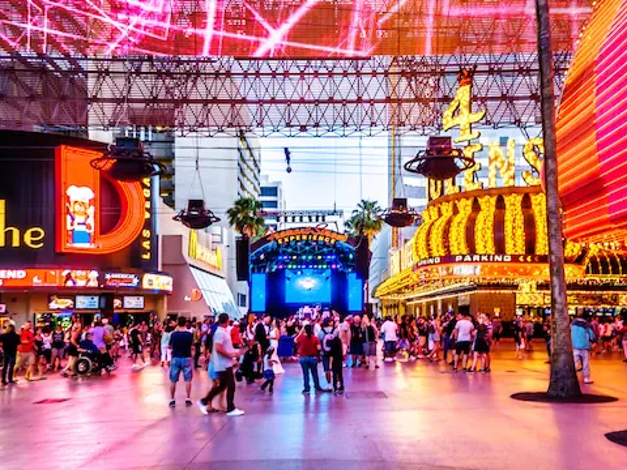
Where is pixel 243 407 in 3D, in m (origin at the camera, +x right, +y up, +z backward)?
(-1.25, -3.11, -14.75)

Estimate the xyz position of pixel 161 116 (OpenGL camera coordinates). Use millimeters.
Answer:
(-6442, 5009, -34888)

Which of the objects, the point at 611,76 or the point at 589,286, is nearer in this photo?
the point at 611,76

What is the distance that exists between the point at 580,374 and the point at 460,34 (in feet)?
49.4

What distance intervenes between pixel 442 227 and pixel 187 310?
79.8ft

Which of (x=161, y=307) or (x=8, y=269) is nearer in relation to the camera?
(x=8, y=269)

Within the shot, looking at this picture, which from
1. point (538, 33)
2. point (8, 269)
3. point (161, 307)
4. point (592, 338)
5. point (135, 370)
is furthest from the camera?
point (161, 307)

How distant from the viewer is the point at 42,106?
35.9 meters

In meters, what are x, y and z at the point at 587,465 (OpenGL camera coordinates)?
(2.98, -2.51, -8.83)

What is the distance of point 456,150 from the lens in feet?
82.6

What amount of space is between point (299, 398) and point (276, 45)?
18.9m

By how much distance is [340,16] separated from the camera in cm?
3080

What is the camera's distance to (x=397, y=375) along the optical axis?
21928mm

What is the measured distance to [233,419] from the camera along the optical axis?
1310cm

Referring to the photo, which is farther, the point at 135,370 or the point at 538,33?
the point at 135,370

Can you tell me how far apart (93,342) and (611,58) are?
16900mm

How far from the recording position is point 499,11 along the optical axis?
30.2m

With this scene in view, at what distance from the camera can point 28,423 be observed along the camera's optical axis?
13.4 meters

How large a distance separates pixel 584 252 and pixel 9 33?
25.0 m

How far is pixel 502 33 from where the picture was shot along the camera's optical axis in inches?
1223

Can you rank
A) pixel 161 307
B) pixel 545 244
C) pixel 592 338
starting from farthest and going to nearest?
pixel 161 307 → pixel 545 244 → pixel 592 338

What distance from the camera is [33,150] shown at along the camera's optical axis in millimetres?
44957

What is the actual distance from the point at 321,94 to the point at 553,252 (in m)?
21.8
